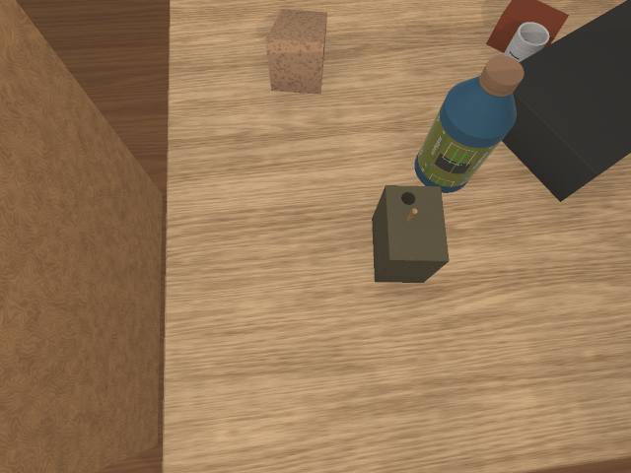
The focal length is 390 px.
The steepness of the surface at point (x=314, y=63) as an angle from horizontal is 90°.
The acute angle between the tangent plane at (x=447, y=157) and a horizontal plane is 90°.
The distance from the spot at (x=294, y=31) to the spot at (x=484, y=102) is 23.6 centimeters.
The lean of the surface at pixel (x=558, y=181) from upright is 0°.
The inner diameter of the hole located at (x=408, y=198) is 1.3 centimeters.
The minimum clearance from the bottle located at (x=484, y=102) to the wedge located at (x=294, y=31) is 14.0 centimeters.
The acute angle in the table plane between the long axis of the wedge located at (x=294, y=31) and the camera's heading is 0°.
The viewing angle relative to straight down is 21°.
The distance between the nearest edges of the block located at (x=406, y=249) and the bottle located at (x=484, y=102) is 4.1 centimeters.
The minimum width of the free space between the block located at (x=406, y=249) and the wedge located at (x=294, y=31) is 17.5 centimeters.
